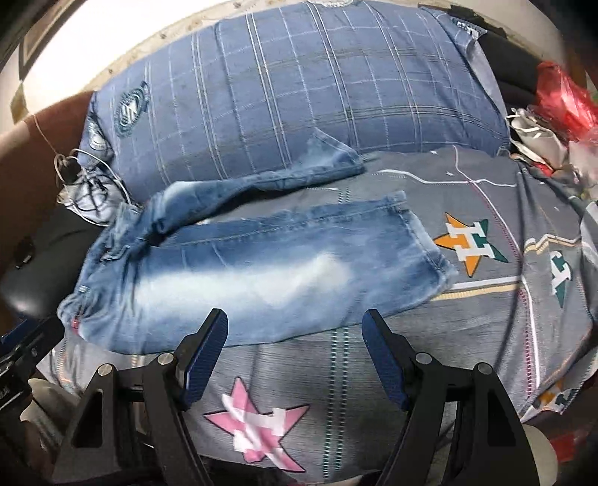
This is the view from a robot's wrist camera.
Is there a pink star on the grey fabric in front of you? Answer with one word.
Yes
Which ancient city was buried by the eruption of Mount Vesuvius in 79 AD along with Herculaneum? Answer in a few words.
Pompeii
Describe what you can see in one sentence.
A pair of faded blue jeans lies on a sofa covered in grey and blue denim-look fabric with star patterns, with a red plastic bag off to the right and gripper fingers in the foreground.
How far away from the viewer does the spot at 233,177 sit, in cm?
50.4 centimetres
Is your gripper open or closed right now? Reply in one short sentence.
My gripper is open.
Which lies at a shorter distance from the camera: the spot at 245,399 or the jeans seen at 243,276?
The spot at 245,399
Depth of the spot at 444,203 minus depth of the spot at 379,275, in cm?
5.5 centimetres
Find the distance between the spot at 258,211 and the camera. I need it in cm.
33.9 centimetres
